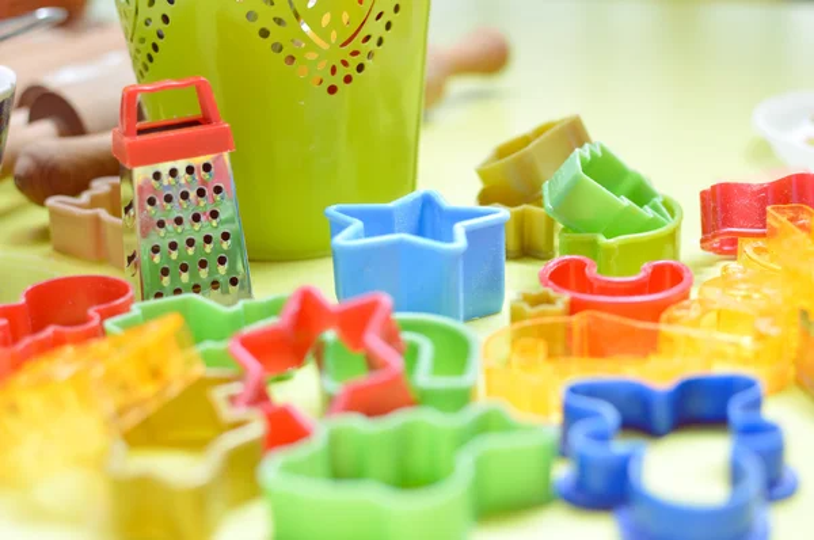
Query: Could you tell me how long the blue cookie cutter at (x=422, y=254) is in the real world? Give it in m. A rough figure will do. Format: JSON
Result: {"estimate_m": 0.07}
Query: Could you tell me how long the metal grater is in the real world? Give it in m. A rough figure will do. Format: JSON
Result: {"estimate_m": 0.08}
Query: The metal grater: how wide? Give it in m. A rough figure will do. Format: JSON
Result: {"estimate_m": 0.04}
Query: Estimate the distance between the camera and the blue cookie cutter at (x=422, y=254). Give it in m. A rough figure will do. Format: JSON
Result: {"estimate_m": 0.68}
Query: What is the distance between the metal grater at (x=181, y=200) and the red cookie cutter at (x=350, y=329), measured point to point? Give it in m. A rough figure will do. Format: JSON
Result: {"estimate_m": 0.11}
